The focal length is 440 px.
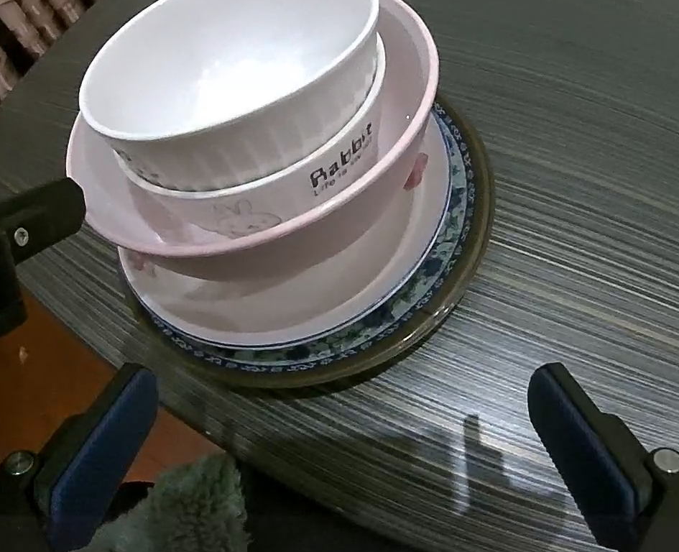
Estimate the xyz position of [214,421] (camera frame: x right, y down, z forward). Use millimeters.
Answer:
(-54, 64, 181)

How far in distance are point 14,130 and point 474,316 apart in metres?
0.419

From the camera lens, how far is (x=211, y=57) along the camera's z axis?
0.154 m

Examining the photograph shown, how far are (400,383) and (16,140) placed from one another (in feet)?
1.261

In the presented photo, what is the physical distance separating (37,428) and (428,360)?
110.3cm

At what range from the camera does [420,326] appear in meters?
0.167

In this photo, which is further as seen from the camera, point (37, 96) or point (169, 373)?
point (37, 96)

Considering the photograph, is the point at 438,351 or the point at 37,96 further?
the point at 37,96

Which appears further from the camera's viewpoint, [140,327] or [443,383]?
[140,327]

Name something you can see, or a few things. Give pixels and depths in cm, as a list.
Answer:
- wide pink bowl (403, 73): 14.5 cm
- dark-rimmed plate (478, 224): 17.8 cm
- blue-patterned plate (453, 195): 18.3 cm

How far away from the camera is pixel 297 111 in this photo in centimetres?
9.6

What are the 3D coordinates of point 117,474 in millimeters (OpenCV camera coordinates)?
(-45, 41, 76)

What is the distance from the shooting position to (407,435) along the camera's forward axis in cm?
16.6

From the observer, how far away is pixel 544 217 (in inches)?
7.65

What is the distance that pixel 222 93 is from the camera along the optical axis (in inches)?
6.18

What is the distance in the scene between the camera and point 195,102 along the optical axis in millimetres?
154

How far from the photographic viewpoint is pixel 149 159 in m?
0.105

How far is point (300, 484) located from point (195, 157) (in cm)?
13.1
